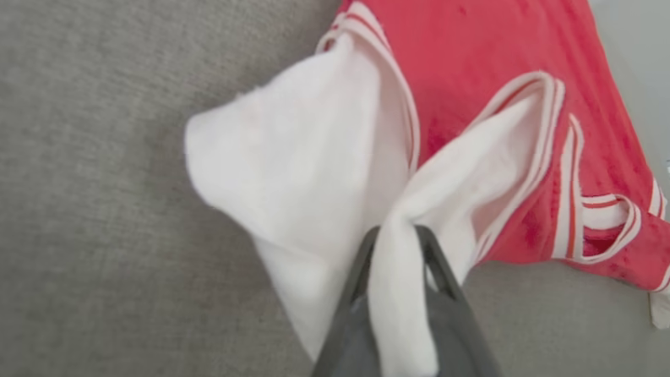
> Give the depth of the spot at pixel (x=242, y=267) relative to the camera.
12.9 centimetres
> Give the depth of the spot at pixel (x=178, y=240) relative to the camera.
12.0 centimetres
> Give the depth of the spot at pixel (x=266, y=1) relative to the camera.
14.1 centimetres
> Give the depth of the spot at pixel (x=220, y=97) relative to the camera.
12.8 centimetres
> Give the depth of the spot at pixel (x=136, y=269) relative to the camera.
11.5 centimetres
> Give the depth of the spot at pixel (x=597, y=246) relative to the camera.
23.0 centimetres
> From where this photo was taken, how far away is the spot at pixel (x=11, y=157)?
10.2 centimetres
